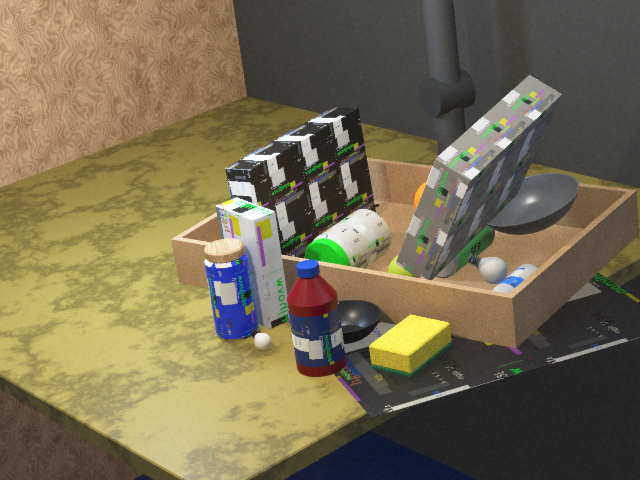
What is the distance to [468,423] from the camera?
3.00 m

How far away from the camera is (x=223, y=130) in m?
2.99

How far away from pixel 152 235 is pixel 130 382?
0.53 metres

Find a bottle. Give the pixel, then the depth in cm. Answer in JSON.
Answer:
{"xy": [315, 323], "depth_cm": 192.3}

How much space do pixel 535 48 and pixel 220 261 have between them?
30.37 inches

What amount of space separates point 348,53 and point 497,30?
0.42 m

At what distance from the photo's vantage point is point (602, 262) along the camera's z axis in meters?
2.15

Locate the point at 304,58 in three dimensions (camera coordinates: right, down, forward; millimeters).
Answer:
(-32, -372, 2987)

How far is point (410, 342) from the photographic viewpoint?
6.355 ft

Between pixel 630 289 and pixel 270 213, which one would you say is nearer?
pixel 270 213

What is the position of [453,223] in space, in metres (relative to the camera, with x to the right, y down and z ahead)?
(0.182, -0.022, 1.983)

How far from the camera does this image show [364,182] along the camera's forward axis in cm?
240.0

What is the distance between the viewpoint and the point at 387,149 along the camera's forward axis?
9.045ft

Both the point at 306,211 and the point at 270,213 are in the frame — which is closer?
the point at 270,213

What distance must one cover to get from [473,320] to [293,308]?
0.25 meters

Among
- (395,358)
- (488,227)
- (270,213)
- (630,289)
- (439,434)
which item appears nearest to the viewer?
(395,358)

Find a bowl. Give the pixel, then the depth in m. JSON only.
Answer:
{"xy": [537, 204], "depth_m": 2.253}

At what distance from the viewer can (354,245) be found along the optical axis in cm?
218.3

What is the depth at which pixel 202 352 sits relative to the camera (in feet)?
6.78
